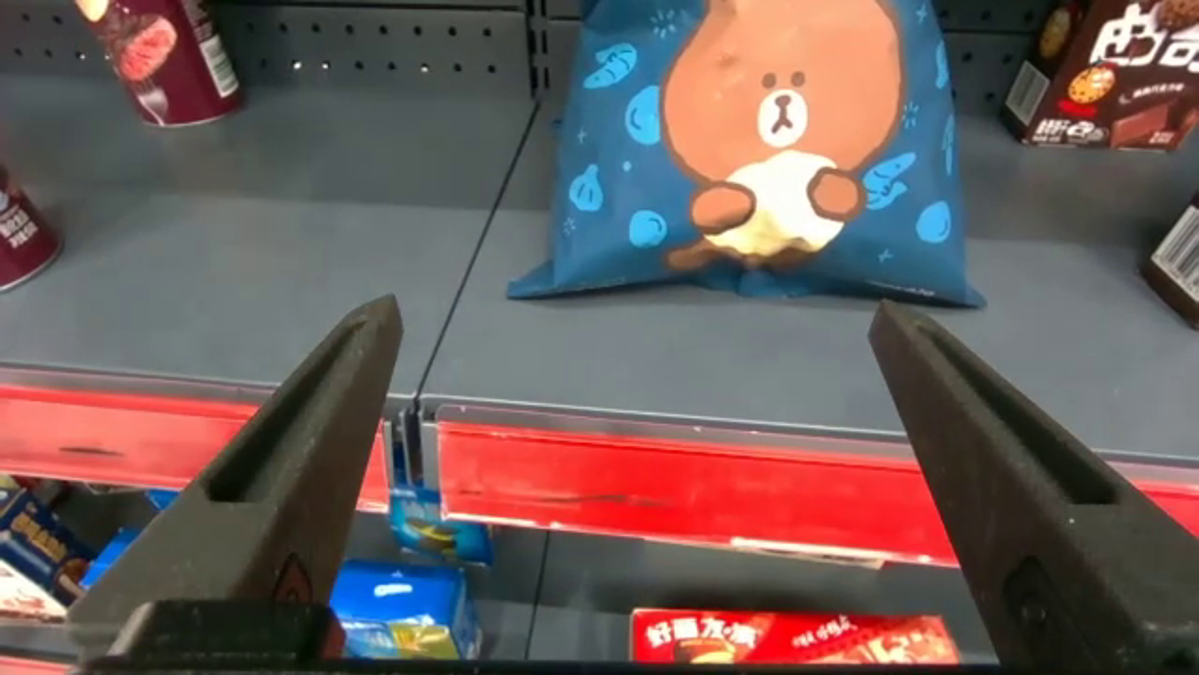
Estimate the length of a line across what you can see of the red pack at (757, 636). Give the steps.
Actual span ≈ 23.6 cm
Opposite edges: (632, 636), (948, 636)
Span in the image = 948 - 632 = 316 px
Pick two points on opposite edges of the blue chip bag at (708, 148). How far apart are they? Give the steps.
Actual span ≈ 15.5 cm
Opposite edges: (559, 146), (954, 153)
Span in the image = √((954 - 559)² + (153 - 146)²) = 395 px
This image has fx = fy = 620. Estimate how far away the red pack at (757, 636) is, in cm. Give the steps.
Depth = focal length × actual span / span in the image = 620 × 23.6 / 316 = 46.3 cm
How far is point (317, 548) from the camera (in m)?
0.085
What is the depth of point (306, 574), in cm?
8.1
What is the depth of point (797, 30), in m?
0.205
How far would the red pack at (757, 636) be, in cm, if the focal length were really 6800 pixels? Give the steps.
Depth = focal length × actual span / span in the image = 6800 × 23.6 / 316 = 507.8 cm
